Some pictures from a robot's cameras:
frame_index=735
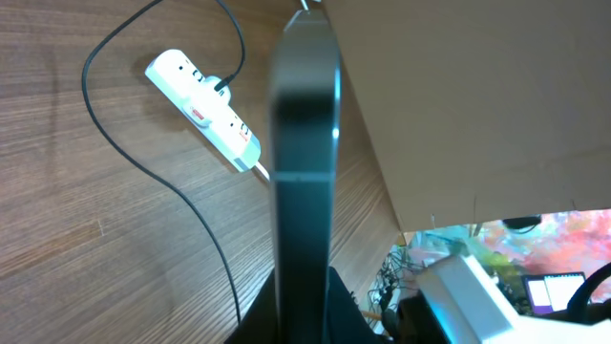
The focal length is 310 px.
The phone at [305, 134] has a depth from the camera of 48 mm.
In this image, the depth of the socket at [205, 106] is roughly 415 mm.
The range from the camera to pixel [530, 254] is 2051 mm.
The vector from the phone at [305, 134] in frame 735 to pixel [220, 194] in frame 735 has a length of 446 mm.
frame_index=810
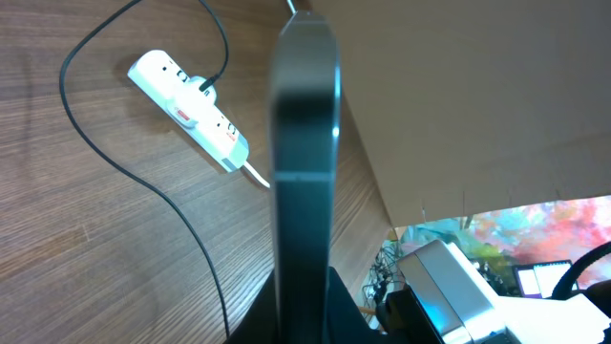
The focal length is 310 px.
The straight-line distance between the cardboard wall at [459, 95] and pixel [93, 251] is 799 mm.
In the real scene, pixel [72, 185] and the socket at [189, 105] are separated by 163 mm, point to point.
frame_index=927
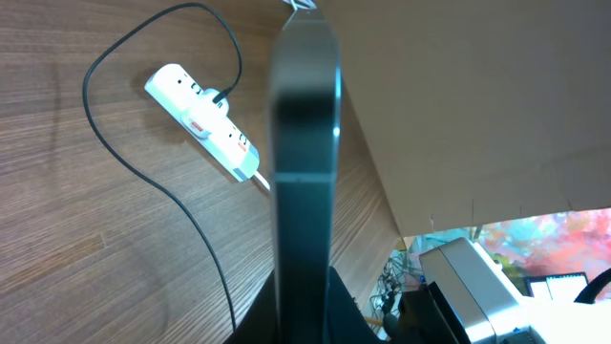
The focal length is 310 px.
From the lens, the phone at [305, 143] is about 48 mm away.
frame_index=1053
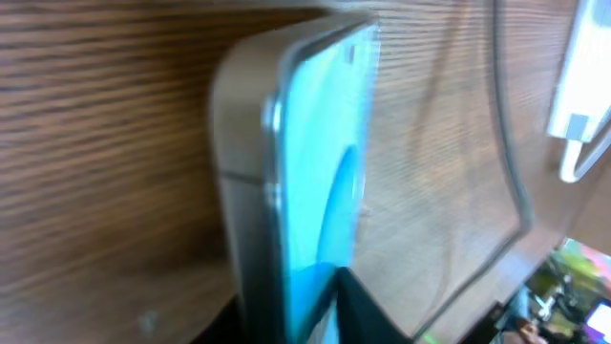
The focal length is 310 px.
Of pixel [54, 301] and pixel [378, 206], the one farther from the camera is pixel [378, 206].
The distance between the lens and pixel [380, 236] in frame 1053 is 152 mm.
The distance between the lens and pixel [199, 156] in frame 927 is 470 mm.
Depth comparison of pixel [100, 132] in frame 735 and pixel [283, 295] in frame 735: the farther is pixel [100, 132] in frame 735.
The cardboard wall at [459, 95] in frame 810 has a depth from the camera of 768 mm.
